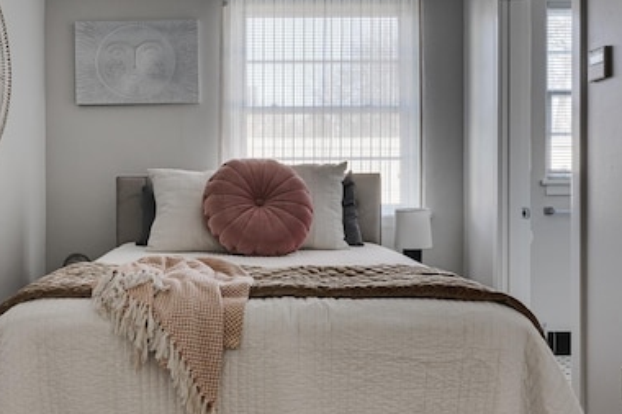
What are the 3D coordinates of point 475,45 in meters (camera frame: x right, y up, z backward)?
(0.98, 0.97, -4.35)

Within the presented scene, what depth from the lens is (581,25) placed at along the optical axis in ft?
9.46

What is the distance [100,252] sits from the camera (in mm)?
4389

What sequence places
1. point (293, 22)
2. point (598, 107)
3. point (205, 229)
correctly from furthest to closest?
1. point (293, 22)
2. point (205, 229)
3. point (598, 107)

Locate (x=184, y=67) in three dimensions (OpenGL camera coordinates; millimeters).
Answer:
(-792, 868, -4361)

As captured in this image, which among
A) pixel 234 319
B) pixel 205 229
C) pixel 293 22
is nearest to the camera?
pixel 234 319

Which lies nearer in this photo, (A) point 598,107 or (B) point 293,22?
(A) point 598,107

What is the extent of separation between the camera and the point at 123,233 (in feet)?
12.9

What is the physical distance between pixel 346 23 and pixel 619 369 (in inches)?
103

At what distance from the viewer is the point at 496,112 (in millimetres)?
3979

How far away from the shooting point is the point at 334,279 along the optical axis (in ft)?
7.15

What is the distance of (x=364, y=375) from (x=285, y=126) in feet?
8.93

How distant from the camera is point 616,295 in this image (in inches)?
106

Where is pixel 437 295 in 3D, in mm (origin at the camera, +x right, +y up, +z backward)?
(347, -244, -2022)

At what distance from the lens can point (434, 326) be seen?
6.36 ft

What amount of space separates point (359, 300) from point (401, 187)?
8.60 ft

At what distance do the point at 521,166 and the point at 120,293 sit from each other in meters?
2.72

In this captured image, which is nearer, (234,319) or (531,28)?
(234,319)

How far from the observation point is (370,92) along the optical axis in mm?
4496

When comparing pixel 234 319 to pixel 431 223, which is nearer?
pixel 234 319

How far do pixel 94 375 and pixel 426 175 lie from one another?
309 centimetres

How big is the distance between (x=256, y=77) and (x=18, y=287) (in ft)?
6.20

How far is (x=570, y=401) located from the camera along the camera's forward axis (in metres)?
1.92
